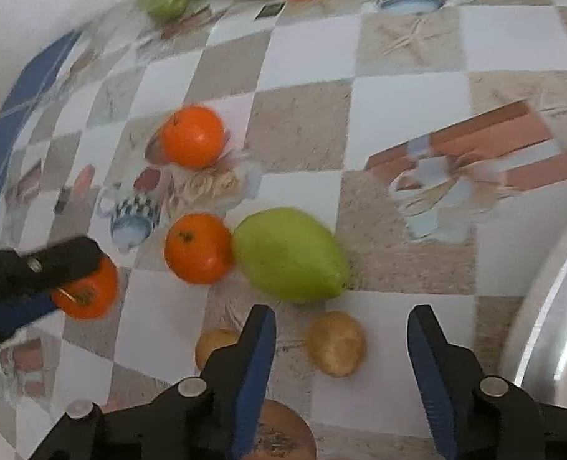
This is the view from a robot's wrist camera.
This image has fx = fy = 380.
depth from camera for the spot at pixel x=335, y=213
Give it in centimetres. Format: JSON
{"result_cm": 18.6}

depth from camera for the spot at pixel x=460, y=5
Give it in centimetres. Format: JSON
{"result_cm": 19.8}

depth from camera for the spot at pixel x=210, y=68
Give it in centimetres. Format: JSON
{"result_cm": 27.5}

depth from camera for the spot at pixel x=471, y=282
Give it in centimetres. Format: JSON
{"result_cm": 14.6}

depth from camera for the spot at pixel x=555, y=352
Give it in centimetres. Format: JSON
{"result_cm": 11.2}

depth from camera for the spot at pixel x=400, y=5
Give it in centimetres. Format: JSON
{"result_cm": 21.8}

